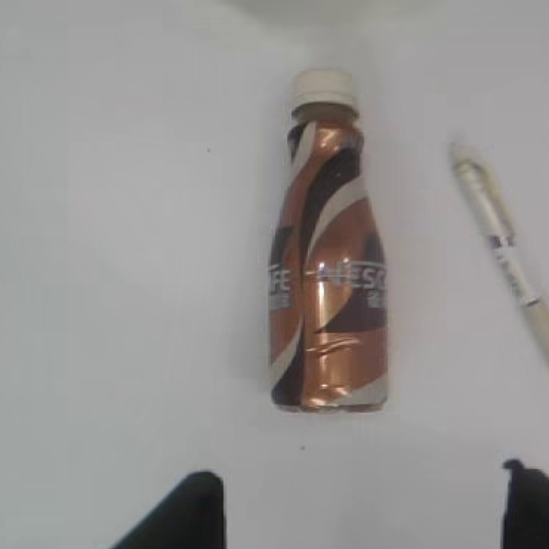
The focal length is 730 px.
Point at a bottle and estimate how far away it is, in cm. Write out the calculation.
Location: (327, 258)
Opposite edges: (323, 70), (329, 410)
Apparent size = sqrt((329 - 323)^2 + (410 - 70)^2) = 340 px
Real size: about 16.1 cm
Distance from the camera = focal length * real size / apparent size = 730 * 16.1 / 340 = 34.6 cm
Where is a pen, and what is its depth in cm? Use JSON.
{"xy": [478, 185], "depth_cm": 38.5}
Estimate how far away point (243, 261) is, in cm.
37.8
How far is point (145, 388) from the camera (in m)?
0.372
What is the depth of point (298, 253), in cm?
33.2
